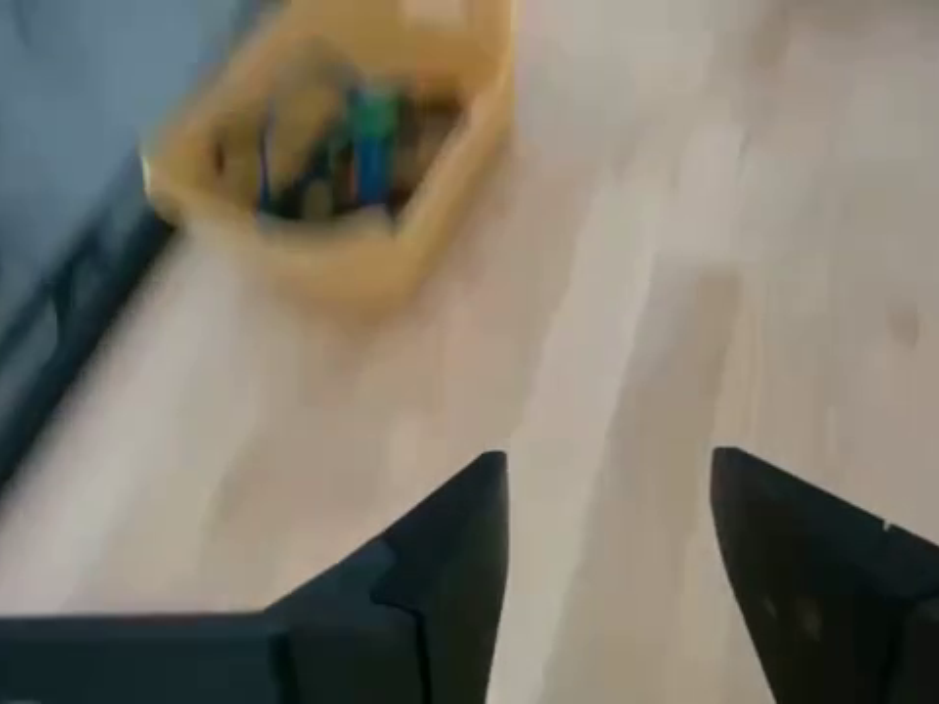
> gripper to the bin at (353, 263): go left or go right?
Left
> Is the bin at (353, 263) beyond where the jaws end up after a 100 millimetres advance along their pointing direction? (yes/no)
Yes
